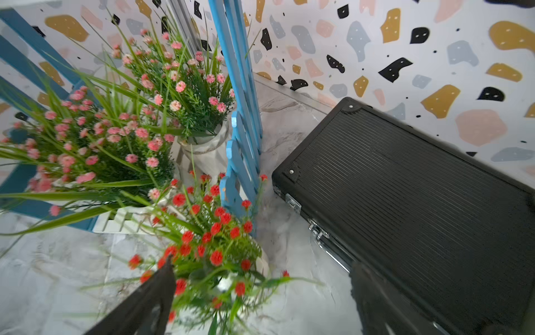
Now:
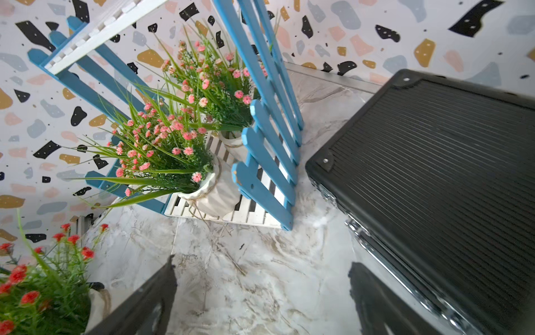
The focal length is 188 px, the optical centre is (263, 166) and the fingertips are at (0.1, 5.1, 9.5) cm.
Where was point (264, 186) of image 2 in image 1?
[241, 198]
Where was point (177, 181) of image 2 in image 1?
[128, 194]
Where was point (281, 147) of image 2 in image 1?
[250, 157]
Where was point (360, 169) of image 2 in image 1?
[320, 180]
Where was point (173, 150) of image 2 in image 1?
[128, 157]
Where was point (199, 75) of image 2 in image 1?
[169, 74]
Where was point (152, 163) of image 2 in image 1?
[95, 172]
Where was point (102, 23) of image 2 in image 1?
out of view
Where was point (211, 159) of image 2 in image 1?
[172, 168]
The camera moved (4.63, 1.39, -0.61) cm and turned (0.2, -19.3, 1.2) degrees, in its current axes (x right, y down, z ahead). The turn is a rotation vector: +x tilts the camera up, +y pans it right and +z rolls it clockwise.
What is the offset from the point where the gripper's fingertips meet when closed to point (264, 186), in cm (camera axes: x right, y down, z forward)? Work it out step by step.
In image 1: (241, 198)
Lens distortion: small
Corrected for the turn = (241, 198) rotated by (-0.2, 19.3, -1.2) degrees = (306, 199)
Disparity in x = 306 - 264 = 42 px
Pixels from centre = 306 - 263 = 43 px
Depth = (focal length × move right - pixels from centre × move ahead) / disparity = (188 × 4.63 - 43 × (-0.61)) / 42 = (870.44 - (-26.23)) / 42 = 896.67 / 42 = 21.3 cm
Right of the camera ≈ 0.1 cm
Down from the camera ≈ 2.1 cm
Offset = (right, down, depth) - fingertips = (0.1, 2.1, 21.3) - (0.1, 5.1, 9.5) = (0.0, -3.0, 11.8) cm
Between the fingers? no
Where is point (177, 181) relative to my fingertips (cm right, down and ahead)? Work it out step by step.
In image 1: (128, 194)
Lens distortion: small
Corrected for the turn = (128, 194) rotated by (-0.2, 19.3, -1.2) degrees = (208, 192)
Disparity in x = 208 - 177 = 31 px
Pixels from centre = 208 - 263 = -55 px
Depth = (focal length × move right - pixels from centre × move ahead) / disparity = (188 × 4.63 - (-55) × (-0.61)) / 31 = (870.44 - 33.55) / 31 = 836.89 / 31 = 27.0 cm
Right of the camera = (x - centre x) × depth / focal length = (177 - 263) × 27.0 / 188 = -12.4 cm
Down from the camera = (y - centre y) × depth / focal length = (181 - 166) × 27.0 / 188 = 2.2 cm
Offset = (right, down, depth) - fingertips = (-12.4, 2.2, 27.0) - (0.1, 5.1, 9.5) = (-12.5, -2.9, 17.5) cm
Between the fingers? no
